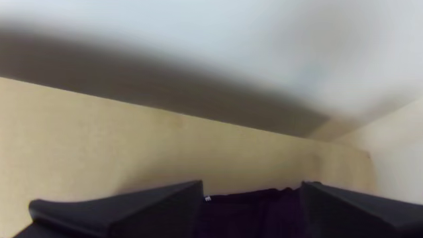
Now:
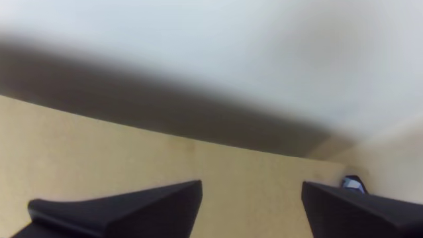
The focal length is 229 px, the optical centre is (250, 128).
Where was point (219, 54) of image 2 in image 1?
[211, 27]
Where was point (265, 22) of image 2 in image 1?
out of view
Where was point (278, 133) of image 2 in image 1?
[275, 114]
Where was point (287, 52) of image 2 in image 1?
[283, 25]
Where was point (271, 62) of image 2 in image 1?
[266, 36]
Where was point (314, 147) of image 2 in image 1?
[314, 128]
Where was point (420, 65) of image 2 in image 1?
[422, 44]
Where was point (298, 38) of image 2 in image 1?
[295, 10]
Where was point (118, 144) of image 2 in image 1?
[100, 119]
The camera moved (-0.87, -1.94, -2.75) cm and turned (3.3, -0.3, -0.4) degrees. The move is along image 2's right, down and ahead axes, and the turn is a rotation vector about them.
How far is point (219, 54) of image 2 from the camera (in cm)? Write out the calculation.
Match in image 1: (211, 27)
Lens distortion: too large to triangulate
Depth by eye ≈ 43.8 cm
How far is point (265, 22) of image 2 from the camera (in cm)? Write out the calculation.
Match in image 1: out of view, so can't triangulate
Depth by eye ≈ 37.8 cm
